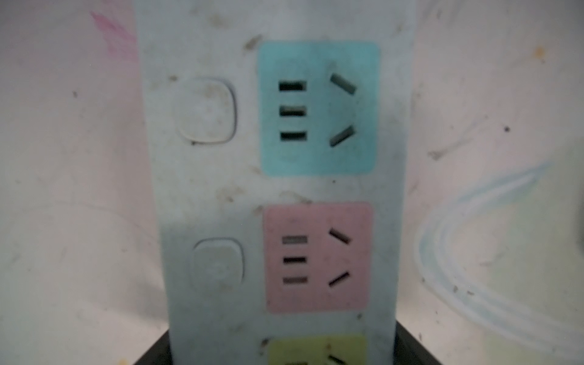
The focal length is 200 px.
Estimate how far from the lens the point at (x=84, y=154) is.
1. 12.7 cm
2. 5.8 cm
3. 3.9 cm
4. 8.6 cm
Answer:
4. 8.6 cm
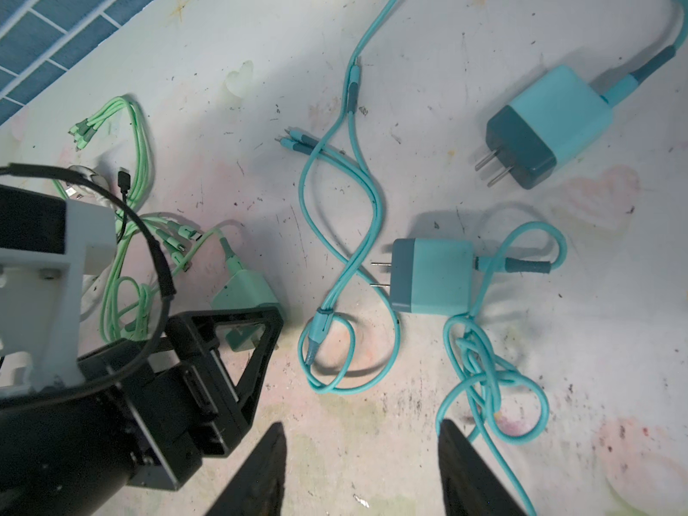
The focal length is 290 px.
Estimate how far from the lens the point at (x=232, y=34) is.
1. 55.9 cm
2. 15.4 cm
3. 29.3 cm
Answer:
3. 29.3 cm
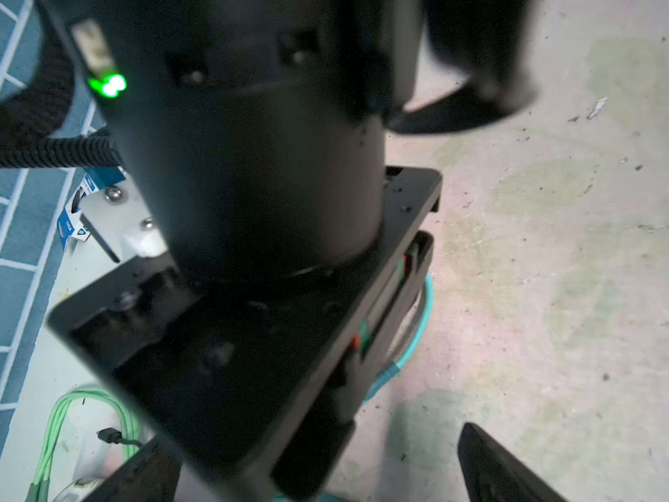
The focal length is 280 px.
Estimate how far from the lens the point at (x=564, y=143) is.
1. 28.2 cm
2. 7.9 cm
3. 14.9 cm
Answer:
3. 14.9 cm
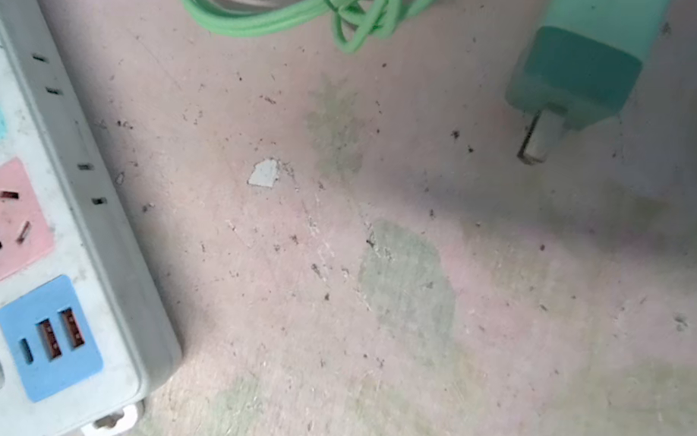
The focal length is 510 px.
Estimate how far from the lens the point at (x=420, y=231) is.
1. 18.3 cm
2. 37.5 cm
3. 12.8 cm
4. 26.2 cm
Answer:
1. 18.3 cm
